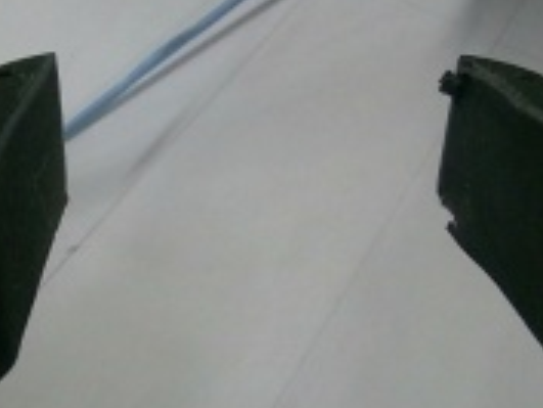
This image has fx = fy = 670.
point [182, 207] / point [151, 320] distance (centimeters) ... 4.8
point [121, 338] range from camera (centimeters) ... 23.0
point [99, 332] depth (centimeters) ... 23.0
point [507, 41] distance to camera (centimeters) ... 32.6
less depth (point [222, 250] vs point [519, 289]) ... point [519, 289]
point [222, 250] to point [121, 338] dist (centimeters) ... 5.0
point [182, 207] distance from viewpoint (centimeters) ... 26.1
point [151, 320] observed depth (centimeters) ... 23.5
